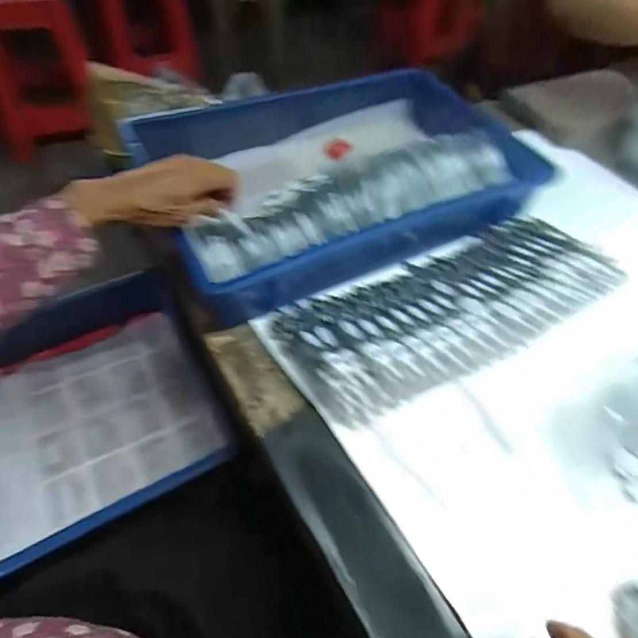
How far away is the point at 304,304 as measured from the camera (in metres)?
0.44

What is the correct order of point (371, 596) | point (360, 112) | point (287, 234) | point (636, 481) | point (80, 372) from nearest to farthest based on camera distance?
point (371, 596)
point (636, 481)
point (287, 234)
point (80, 372)
point (360, 112)

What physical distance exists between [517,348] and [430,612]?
8.66 inches

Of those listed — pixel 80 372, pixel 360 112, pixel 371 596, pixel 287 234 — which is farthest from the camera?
pixel 360 112

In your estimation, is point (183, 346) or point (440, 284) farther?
point (183, 346)

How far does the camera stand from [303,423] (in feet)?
1.21

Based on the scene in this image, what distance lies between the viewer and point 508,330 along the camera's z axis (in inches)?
15.40

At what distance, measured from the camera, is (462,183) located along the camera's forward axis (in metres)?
0.54

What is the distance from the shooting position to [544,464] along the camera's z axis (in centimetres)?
36.7

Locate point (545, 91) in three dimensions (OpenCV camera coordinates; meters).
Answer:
(0.399, -0.402, 0.790)

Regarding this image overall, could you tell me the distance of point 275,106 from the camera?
588mm

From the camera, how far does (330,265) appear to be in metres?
0.46

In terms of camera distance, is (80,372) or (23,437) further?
(80,372)

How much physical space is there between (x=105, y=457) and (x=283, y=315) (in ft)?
0.93

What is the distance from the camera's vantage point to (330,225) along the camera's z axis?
0.49m

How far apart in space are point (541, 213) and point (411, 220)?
283 millimetres

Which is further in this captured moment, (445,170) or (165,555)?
(445,170)

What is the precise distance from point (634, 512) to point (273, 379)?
310 millimetres

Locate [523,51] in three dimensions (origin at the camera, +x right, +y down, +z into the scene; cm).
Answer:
(57.2, -74.9, 125.4)

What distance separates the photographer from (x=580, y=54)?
1.06 m

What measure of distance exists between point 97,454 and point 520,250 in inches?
20.91

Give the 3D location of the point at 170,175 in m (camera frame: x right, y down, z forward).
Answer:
(-0.123, -0.119, 0.372)

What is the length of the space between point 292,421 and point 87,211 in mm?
225
